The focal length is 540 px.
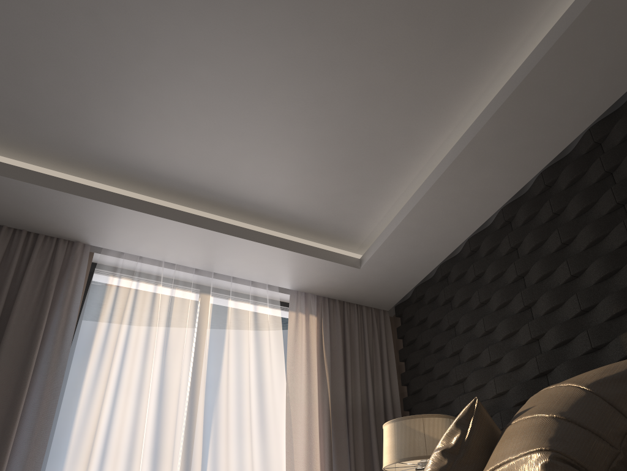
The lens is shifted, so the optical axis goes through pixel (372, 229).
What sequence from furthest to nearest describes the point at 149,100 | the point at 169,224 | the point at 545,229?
the point at 169,224, the point at 545,229, the point at 149,100

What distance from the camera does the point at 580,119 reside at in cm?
287

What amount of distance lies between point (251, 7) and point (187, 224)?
1.58 metres

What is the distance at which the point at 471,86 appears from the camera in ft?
9.40

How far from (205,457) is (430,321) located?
5.97 feet

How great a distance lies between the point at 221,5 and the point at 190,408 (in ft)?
8.18

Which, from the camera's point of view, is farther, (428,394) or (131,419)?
(428,394)

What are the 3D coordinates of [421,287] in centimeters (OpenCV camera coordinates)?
(39, 47, 436)

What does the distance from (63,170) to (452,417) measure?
270cm

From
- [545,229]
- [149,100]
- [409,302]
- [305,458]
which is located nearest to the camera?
[149,100]

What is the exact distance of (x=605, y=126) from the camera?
2.83m

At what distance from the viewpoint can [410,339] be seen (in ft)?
14.3

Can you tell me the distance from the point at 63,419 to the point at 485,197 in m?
2.83

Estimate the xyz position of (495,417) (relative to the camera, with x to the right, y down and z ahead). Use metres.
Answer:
(0.73, 1.12, 3.23)

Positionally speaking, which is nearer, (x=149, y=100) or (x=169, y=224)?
(x=149, y=100)

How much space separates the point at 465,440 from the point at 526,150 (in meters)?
1.84

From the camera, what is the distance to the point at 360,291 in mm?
4444

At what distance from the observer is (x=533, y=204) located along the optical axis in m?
3.25

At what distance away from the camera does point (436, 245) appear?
3.89 m

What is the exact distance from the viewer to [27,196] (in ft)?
10.3

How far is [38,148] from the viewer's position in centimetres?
307

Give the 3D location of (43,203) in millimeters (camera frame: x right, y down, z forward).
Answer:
(-1960, -156, 3210)
